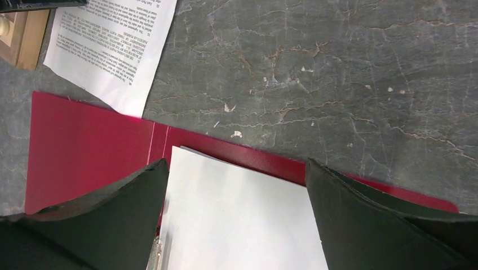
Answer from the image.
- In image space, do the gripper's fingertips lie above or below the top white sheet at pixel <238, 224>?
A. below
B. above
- B
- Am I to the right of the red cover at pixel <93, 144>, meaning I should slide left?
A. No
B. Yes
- B
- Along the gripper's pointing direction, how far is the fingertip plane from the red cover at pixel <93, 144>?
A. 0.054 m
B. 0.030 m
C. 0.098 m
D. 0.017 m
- C
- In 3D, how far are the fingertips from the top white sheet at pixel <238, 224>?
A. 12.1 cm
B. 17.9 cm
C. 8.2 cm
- C
